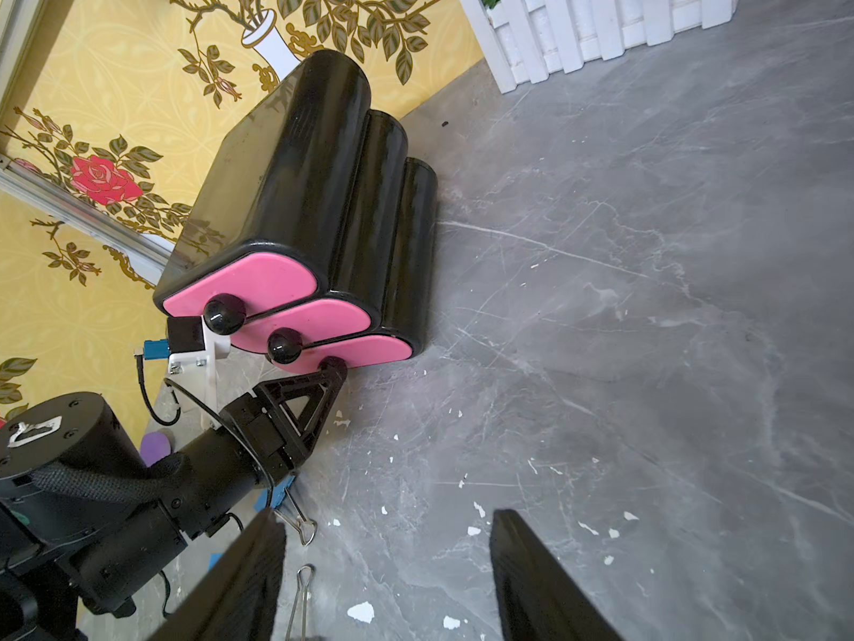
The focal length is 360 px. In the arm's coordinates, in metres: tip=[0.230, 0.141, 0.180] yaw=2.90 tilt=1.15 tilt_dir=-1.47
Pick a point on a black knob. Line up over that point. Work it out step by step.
Black knob: pixel (225, 308)
Where the gripper would land: (563, 554)
Gap right in the picture ≈ -0.166 m
Gap up in the picture ≈ 0.147 m
Picture right, in the arm's axes = (cos(yaw), sin(yaw)) = (cos(2.90), sin(2.90)) = (-0.971, 0.239)
Picture up, in the arm's axes = (-sin(yaw), cos(yaw)) = (-0.239, -0.971)
Move = gap right × picture right + gap up × picture up = -0.166 × (-0.971, 0.239) + 0.147 × (-0.239, -0.971) = (0.126, -0.182) m
Goal = tip + move = (0.230, 0.141) + (0.126, -0.182) = (0.356, -0.041) m
Distance to move = √(0.126² + (-0.182)²) = 0.221 m
Already lined up (within 0.02 m)? 0.221 ≥ 0.02, so no
